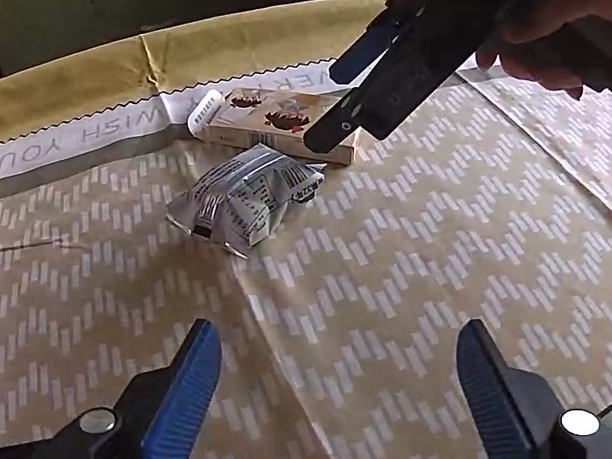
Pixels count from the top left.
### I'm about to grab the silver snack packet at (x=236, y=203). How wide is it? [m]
0.046 m

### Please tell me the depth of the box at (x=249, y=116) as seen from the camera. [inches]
12.3 in

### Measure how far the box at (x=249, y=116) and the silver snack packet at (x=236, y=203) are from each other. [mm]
97 mm

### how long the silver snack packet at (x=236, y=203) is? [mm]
68 mm

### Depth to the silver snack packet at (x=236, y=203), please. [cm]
23.9 cm

